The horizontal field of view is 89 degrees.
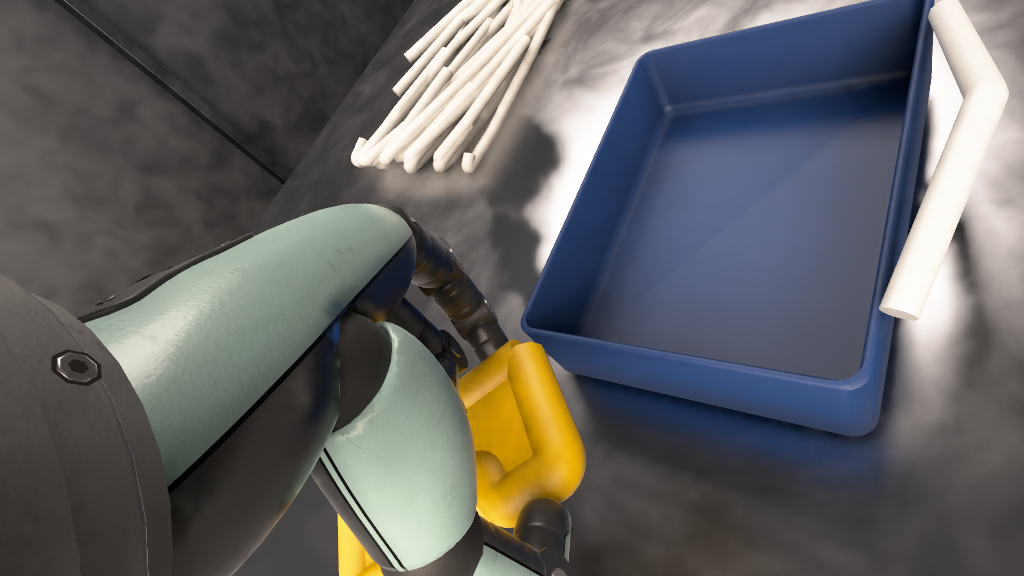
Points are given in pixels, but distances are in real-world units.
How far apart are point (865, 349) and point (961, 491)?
0.224 ft

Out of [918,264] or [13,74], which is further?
[13,74]

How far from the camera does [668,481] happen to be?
251 mm

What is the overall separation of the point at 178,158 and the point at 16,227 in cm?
25.5

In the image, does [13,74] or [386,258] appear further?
[13,74]

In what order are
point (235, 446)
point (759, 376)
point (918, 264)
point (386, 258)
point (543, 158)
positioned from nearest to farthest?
1. point (235, 446)
2. point (386, 258)
3. point (918, 264)
4. point (759, 376)
5. point (543, 158)

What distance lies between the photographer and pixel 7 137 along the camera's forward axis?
76.6 cm

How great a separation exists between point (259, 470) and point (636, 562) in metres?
0.223

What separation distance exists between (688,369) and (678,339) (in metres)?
0.059

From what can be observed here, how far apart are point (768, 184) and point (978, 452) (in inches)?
6.54

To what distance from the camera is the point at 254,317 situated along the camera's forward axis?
2.81 inches

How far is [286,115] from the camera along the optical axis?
107.5cm

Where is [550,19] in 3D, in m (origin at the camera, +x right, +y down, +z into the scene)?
(0.041, -0.289, 0.558)

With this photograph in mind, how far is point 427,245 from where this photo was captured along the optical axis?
152 millimetres

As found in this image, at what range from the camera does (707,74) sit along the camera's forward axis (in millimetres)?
348

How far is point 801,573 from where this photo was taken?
8.10 inches

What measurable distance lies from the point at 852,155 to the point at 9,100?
3.491 feet

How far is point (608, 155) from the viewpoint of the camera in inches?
13.08

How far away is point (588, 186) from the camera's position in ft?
1.042

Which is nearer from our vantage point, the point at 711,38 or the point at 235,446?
the point at 235,446

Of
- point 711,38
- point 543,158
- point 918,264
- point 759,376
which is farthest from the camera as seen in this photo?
point 543,158

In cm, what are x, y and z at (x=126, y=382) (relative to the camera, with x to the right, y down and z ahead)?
(-4.0, 1.0, 5.4)

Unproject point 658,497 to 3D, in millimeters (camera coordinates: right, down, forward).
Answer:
(70, 101, 249)
